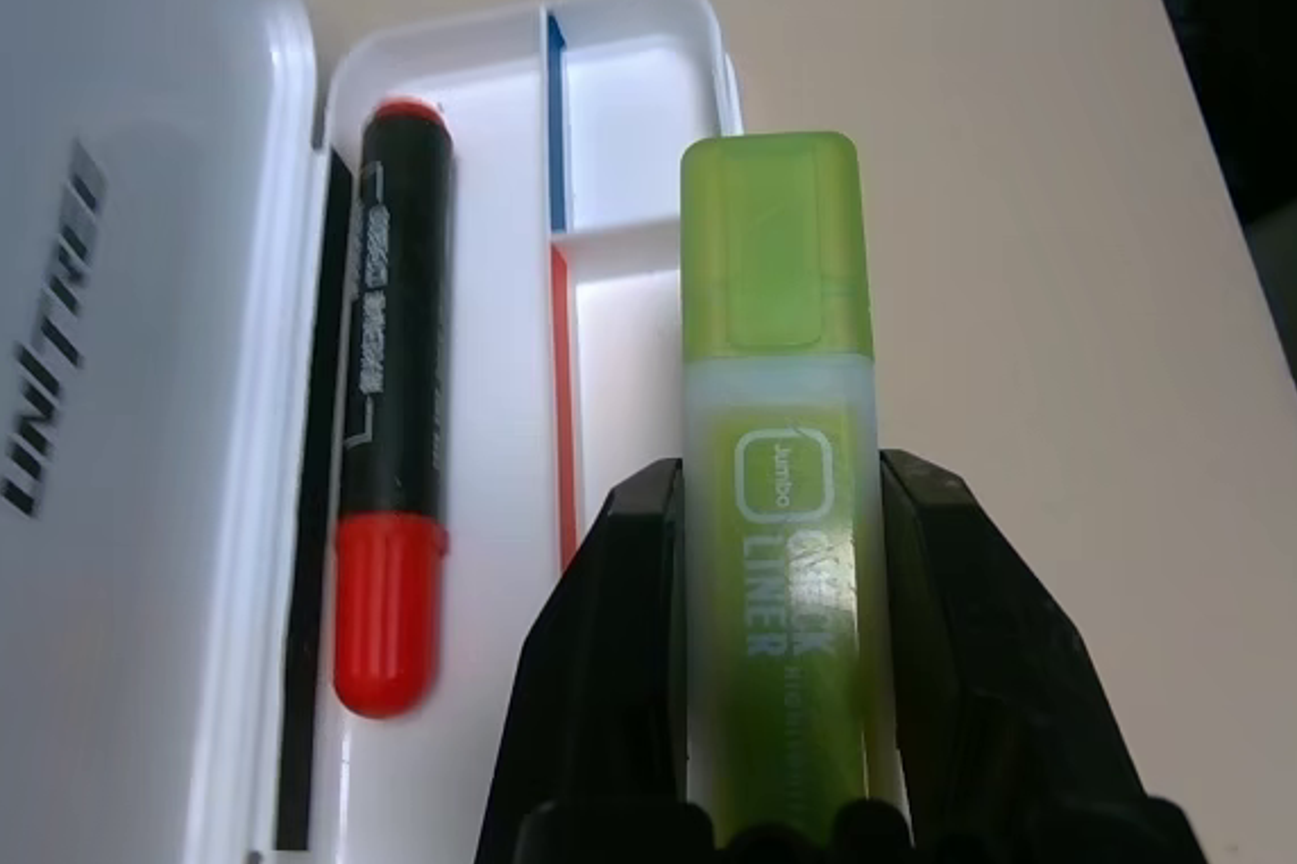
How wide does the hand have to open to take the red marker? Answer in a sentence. A grasp on the red marker requires a jaw opening of about 1.7 cm.
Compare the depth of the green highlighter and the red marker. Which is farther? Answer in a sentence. Ranking the green highlighter and the red marker by depth, the farther comes out as the red marker.
